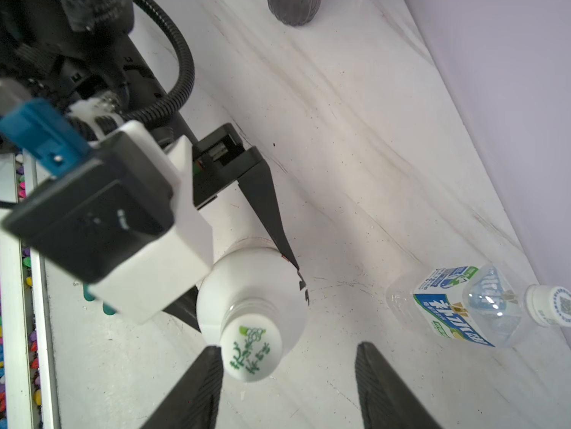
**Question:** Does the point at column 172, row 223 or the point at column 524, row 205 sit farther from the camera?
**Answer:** point at column 524, row 205

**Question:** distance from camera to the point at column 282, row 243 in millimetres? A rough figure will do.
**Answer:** 172

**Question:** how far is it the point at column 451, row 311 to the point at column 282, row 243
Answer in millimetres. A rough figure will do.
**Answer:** 215

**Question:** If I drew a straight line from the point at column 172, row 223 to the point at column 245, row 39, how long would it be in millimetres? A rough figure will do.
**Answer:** 472

